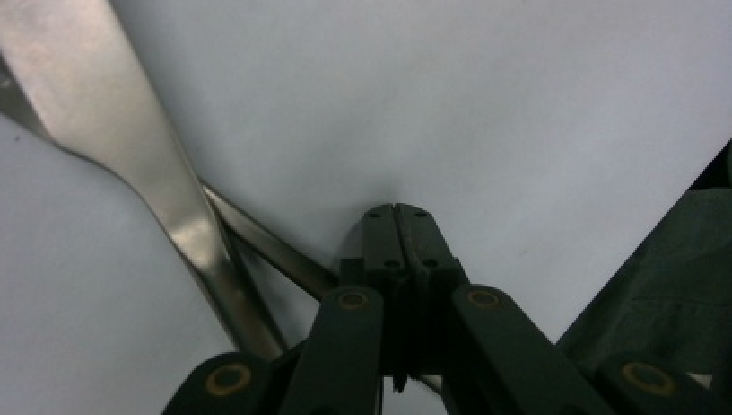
Query: What distance is there between the surface at (503, 160) and the surface at (637, 33)?
Result: 5.8 centimetres
Query: Straight-line distance, the surface at (535, 385) to the surface at (664, 47)?
Result: 12.6 centimetres
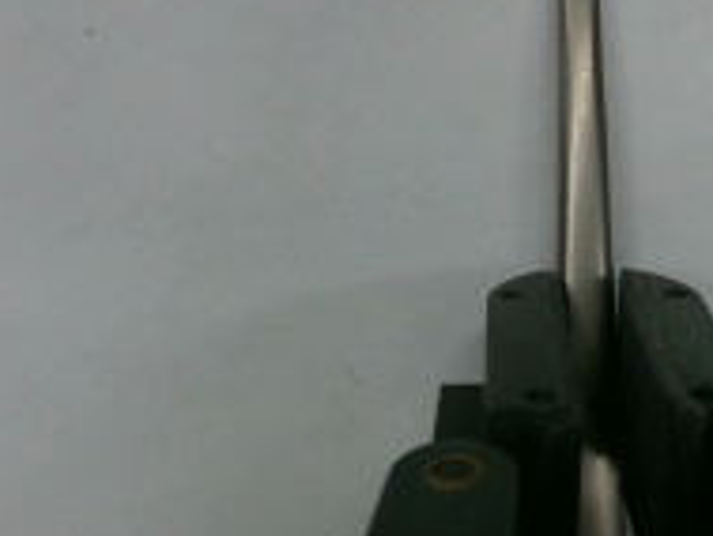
Query: What distance is there between the surface at (43, 492) and the surface at (567, 492)?
Result: 7.7 centimetres
Query: Straight-line distance, the surface at (39, 179) to the surface at (84, 432)?
Result: 3.4 centimetres
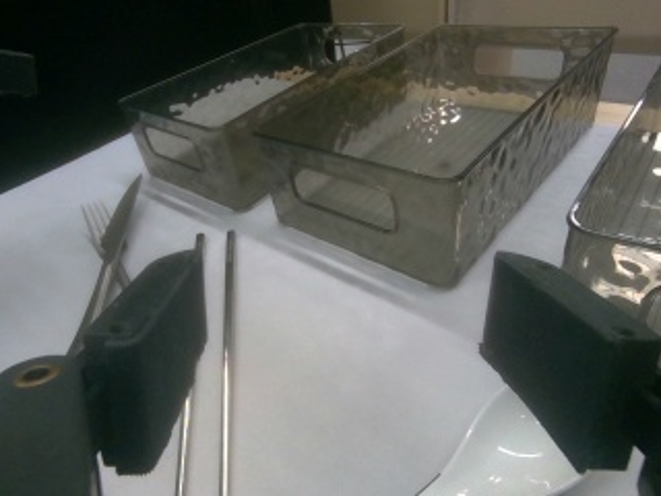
Query: What distance is there between the surface at (300, 135) and the surface at (659, 261)?
Result: 24.2 centimetres
Query: Straight-line distance, the surface at (265, 240) to the surface at (242, 468)?
Result: 17.0 centimetres
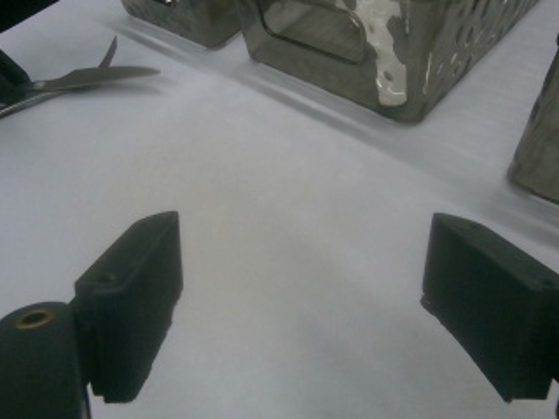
Query: What distance is there between the surface at (227, 18) and the surface at (205, 315)?
Result: 24.3 centimetres
Query: Straight-line distance, the surface at (41, 292) to the surface at (69, 280)?
Result: 1.7 centimetres
